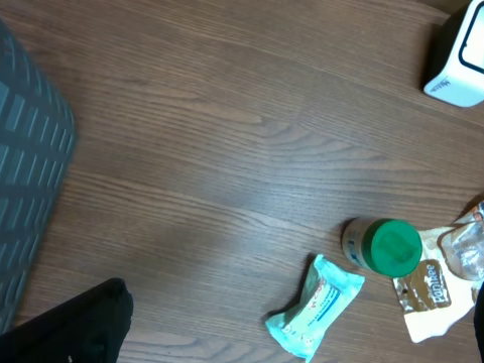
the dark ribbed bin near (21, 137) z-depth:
252 mm
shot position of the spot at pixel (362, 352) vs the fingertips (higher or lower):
Lower
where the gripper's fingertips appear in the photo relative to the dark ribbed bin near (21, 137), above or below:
Below
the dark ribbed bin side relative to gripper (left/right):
Left
